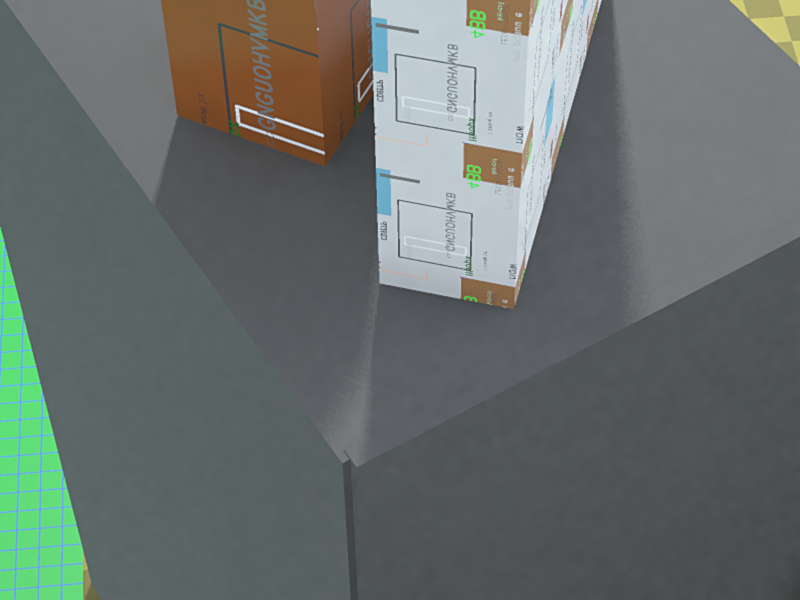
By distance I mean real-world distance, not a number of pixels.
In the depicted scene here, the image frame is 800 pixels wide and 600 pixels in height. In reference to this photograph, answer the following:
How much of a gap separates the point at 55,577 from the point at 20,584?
0.04 m

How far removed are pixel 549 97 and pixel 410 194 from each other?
70 millimetres

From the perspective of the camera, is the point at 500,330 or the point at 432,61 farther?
the point at 500,330

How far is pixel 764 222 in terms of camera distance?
0.83m

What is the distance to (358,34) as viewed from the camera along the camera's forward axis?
2.732 feet

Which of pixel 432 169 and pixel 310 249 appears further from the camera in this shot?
pixel 310 249

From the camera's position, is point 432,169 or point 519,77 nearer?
point 519,77

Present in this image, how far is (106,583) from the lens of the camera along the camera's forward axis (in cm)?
143.5

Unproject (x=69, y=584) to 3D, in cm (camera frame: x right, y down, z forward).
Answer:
(-37.8, 32.5, 228.1)

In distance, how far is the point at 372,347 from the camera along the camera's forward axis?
31.07 inches

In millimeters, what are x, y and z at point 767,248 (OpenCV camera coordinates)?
(151, -21, 818)

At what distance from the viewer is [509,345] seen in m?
0.79

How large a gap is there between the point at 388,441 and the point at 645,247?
14.3 centimetres

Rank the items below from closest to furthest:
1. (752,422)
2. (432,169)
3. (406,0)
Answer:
(406,0)
(432,169)
(752,422)

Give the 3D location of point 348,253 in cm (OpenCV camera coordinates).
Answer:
(-2.1, -1.9, 82.0)

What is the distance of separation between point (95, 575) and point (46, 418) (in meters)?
0.98

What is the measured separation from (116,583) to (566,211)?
664 millimetres

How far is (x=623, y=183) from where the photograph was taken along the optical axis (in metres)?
0.84

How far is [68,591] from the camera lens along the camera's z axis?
89.57 inches

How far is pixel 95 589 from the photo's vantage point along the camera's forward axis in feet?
4.92

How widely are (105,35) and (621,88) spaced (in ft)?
0.77

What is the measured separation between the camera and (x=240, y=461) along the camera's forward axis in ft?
2.96

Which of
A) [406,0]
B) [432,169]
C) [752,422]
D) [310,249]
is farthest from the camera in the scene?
[752,422]
